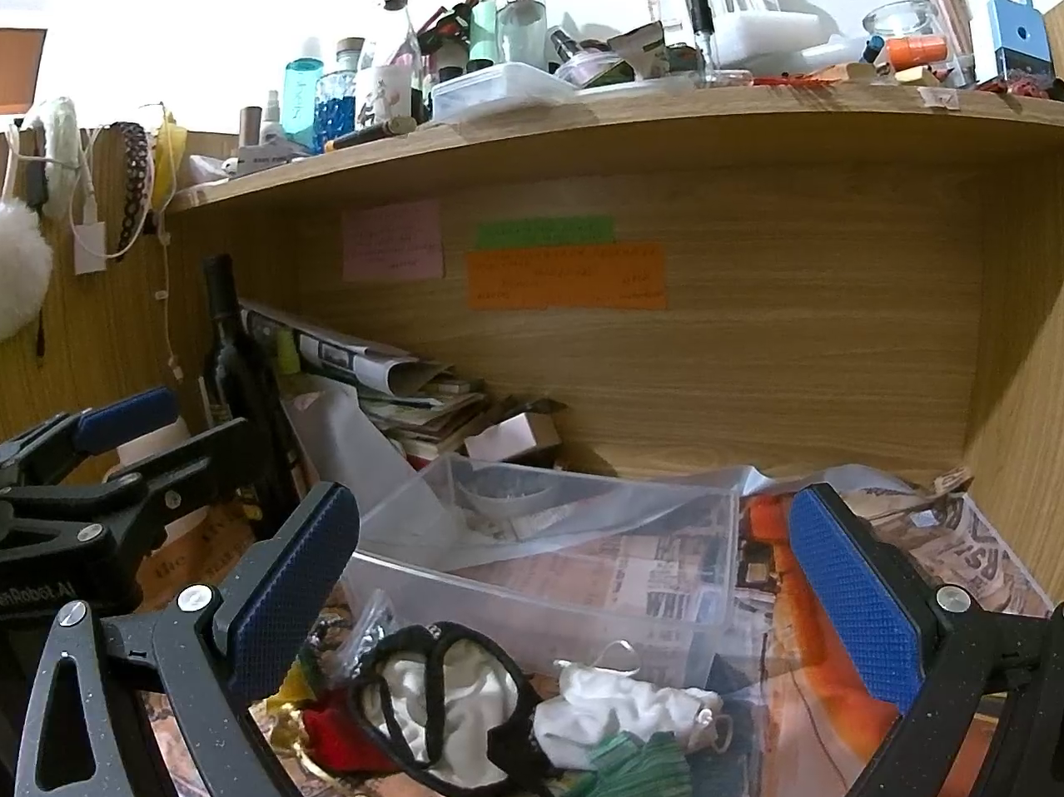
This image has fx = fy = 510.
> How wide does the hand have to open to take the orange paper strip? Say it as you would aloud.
Fifty-nine millimetres.
